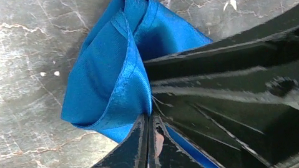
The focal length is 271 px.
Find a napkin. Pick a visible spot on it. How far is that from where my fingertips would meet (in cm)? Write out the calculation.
Where the fingertips would meet: pixel (148, 121), depth ≈ 14.9 cm
Napkin: pixel (110, 77), depth ≈ 13.4 cm
Forward = object depth - fingertip depth = 13.4 - 14.9 = -1.5 cm
Right of the fingertips ≈ -1.9 cm
Down from the fingertips ≈ -2.4 cm
Distance = √(forward² + right² + down²) = √((-1.5)² + (-1.9)² + (-2.4)²) = 3.4 cm
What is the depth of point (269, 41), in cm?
11.6
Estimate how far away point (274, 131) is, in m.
0.126
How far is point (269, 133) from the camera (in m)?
0.127
